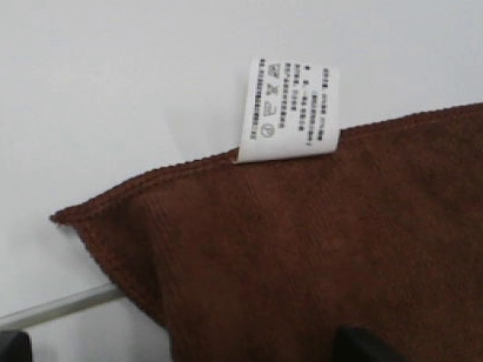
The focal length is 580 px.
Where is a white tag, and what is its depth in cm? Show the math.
Location: (287, 111)
Endpoints: (288, 157), (294, 62)
Apparent span = sqrt((294 - 288)**2 + (157 - 62)**2) = 95 px
Real span ~ 2.7 cm
Distance from the camera = focal length * real span / apparent span = 580 * 2.7 / 95 = 16.5 cm
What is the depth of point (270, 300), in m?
0.14
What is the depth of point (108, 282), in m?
0.15
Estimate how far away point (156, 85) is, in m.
0.19
